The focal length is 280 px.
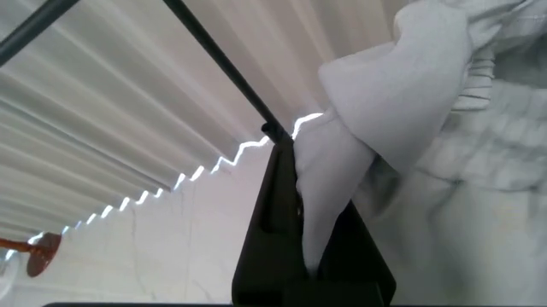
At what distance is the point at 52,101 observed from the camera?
49.08 inches

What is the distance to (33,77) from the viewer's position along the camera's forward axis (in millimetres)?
1146

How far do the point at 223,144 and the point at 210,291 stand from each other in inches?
30.33

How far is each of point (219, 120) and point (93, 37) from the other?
65.4 cm

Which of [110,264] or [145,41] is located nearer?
[145,41]

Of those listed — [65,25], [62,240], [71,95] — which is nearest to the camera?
[65,25]

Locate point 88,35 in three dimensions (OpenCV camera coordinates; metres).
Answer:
(-0.677, -0.447, 1.031)

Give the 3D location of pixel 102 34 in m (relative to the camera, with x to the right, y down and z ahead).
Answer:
(-0.629, -0.452, 1.036)

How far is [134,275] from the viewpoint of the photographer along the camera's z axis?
1.65 meters

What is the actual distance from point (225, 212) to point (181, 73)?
0.76 m

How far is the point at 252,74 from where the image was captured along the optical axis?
1270 mm

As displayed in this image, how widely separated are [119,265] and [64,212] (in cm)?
69.6

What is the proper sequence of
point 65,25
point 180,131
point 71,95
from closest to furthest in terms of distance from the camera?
point 65,25, point 71,95, point 180,131

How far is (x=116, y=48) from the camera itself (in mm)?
1085

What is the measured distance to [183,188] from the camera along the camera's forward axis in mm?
1805

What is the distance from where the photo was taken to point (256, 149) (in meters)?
1.64

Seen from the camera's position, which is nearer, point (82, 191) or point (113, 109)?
point (113, 109)

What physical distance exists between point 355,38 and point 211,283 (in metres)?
1.31

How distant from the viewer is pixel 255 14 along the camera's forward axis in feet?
3.47

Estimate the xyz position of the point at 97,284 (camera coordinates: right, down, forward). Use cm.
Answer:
(-110.4, 82.7, 176.6)

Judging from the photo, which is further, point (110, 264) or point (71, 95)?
point (110, 264)

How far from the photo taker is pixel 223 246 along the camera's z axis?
4.680ft

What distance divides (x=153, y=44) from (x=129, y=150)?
0.71 metres
